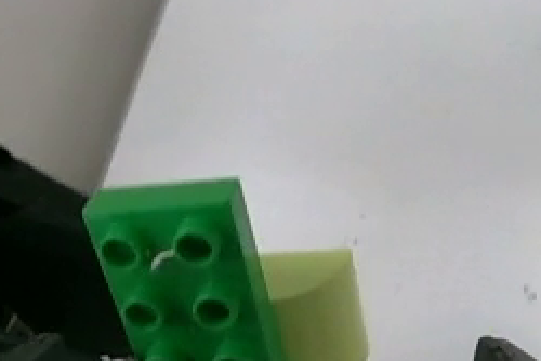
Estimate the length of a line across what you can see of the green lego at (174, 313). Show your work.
Physical size: about 3.1 cm
Edge pixels: (126, 327), (264, 290)
Size in the image = sqrt((264 - 126)^2 + (327 - 290)^2) = 143 px
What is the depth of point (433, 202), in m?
0.459
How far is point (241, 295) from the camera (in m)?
0.171
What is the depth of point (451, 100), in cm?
46.4
